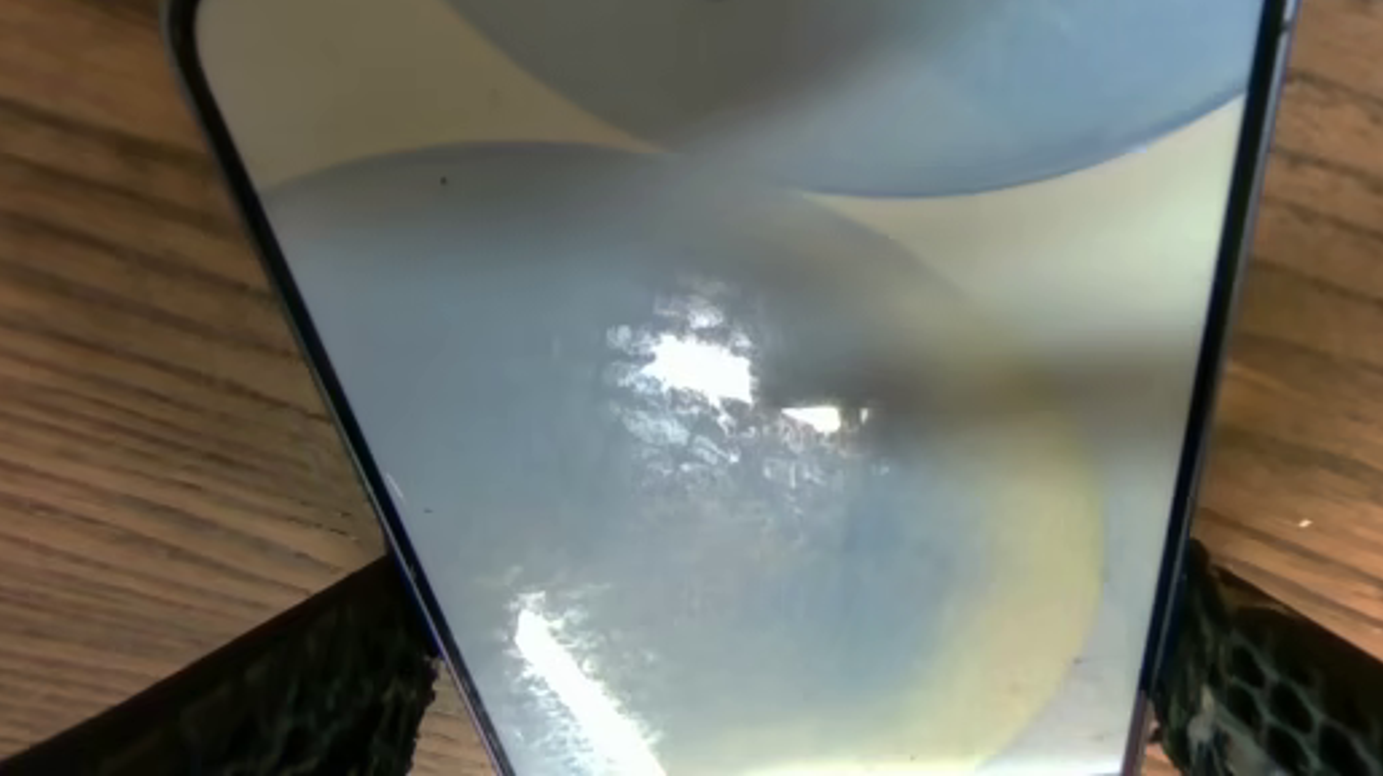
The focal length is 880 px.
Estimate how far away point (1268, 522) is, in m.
0.095
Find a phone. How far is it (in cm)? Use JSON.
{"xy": [745, 162], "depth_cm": 6.4}
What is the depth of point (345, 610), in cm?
7.9
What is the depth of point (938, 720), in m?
0.094
